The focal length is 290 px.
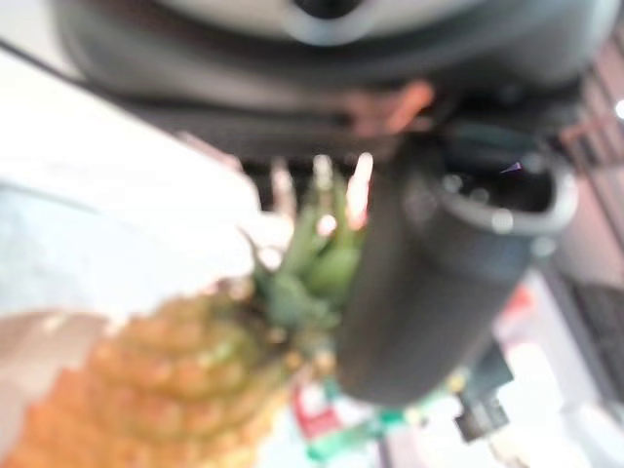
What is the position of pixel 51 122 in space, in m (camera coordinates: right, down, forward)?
(-0.604, -0.272, 0.644)

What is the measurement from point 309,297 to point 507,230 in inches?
4.39

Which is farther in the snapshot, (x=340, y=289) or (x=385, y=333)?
(x=340, y=289)

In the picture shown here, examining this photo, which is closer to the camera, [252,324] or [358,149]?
[358,149]

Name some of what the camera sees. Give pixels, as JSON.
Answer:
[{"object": "fruit", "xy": [146, 391]}]

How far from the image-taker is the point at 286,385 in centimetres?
13.9

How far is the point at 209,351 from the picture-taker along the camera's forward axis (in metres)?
0.124

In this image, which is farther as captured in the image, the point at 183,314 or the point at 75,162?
the point at 75,162

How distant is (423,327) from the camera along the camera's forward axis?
68 millimetres

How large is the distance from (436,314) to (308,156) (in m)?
0.048

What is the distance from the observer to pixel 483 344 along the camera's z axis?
0.072 meters

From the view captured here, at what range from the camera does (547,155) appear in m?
0.060

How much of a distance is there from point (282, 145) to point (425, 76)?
3.2 cm

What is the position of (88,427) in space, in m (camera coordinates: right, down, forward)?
(-0.077, 0.059, 0.095)

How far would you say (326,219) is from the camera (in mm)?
158

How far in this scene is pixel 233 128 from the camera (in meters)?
0.056

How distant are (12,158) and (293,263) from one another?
67.8cm

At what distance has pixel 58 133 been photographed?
64.9 centimetres
